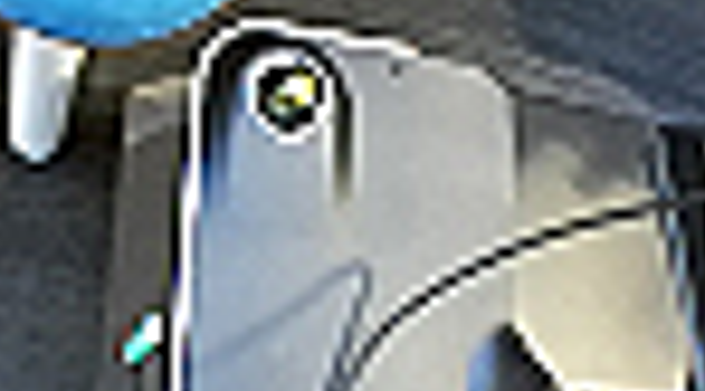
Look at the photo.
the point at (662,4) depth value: 42.8 inches
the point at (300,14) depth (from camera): 34.6 inches
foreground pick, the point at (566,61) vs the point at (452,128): the point at (452,128)
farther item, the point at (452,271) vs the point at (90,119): the point at (90,119)
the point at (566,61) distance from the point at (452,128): 18.3 inches
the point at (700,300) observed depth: 26.3 inches
